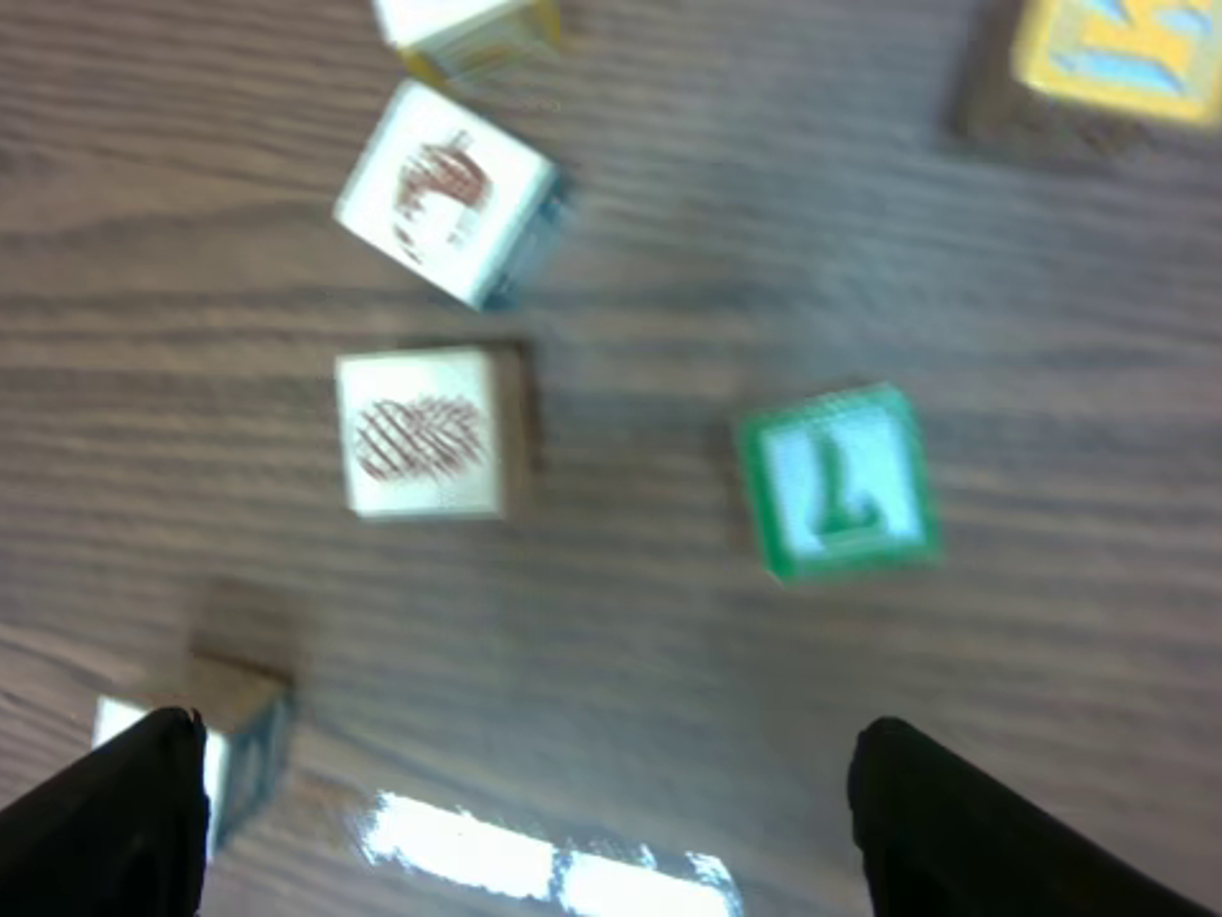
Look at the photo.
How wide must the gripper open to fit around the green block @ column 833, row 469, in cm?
2.9 cm
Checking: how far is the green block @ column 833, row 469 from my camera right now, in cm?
14.1 cm
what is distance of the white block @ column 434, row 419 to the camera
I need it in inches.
6.1 in
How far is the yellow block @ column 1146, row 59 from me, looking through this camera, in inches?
5.0 in
